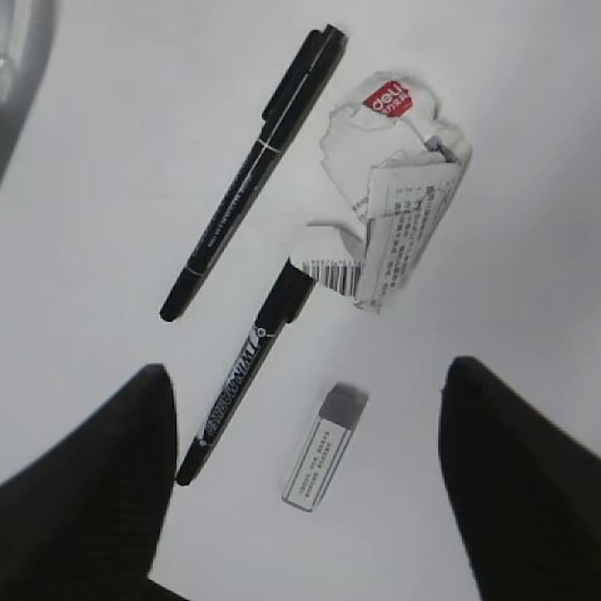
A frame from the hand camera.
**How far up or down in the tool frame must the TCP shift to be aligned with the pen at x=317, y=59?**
5.2 cm up

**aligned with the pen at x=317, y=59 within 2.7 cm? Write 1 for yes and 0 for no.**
0

